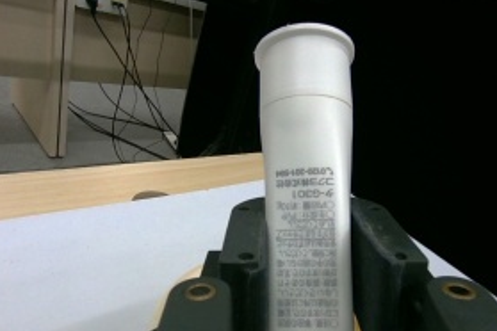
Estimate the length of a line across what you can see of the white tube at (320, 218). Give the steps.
Actual size ≈ 1.9 cm
Opposite edges: (267, 219), (349, 218)
Apparent size = √((349 − 267)² + (219 − 218)²) = 82 px
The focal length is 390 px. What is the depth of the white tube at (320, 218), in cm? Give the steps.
Distance from the camera = focal length × actual size / apparent size = 390 × 1.9 / 82 = 9.0 cm
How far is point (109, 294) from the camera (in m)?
0.271
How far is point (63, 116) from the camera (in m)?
1.553
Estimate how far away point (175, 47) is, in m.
1.616
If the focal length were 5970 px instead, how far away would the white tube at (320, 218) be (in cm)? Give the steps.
Distance from the camera = focal length × actual size / apparent size = 5970 × 1.9 / 82 = 138.3 cm
